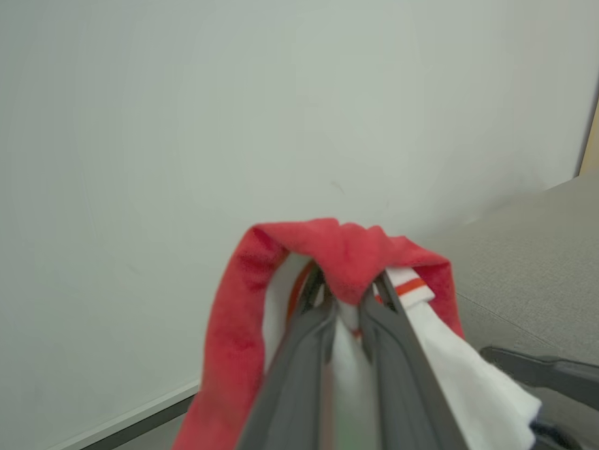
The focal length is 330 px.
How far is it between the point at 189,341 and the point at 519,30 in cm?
120.2

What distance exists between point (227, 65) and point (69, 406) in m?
0.68

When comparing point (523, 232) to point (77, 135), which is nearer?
point (77, 135)

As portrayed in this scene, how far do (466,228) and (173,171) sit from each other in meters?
0.59

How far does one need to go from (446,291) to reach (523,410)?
50mm

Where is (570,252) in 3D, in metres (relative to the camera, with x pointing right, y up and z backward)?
(0.478, -0.048, -0.523)

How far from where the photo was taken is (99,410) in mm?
662

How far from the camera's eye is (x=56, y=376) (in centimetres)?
60.6

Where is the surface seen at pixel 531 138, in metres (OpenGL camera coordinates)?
(0.831, 0.316, -1.100)

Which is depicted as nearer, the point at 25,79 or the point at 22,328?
the point at 25,79

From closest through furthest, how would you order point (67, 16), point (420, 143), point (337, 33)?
point (67, 16), point (337, 33), point (420, 143)

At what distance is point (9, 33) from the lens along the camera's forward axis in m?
0.45

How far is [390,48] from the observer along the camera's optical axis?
0.72m

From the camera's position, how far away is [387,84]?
748mm

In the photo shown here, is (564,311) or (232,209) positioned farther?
(232,209)

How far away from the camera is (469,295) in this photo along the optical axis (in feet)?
1.68

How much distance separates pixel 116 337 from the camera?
639mm

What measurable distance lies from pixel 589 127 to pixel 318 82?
1400 millimetres

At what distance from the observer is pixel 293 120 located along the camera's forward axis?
2.207 ft

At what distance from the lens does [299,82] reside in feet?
2.15

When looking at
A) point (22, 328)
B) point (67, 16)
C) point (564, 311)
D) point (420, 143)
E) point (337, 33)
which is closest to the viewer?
point (564, 311)

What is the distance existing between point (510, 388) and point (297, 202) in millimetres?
658

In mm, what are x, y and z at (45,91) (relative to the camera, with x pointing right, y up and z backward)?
(-348, 183, -490)
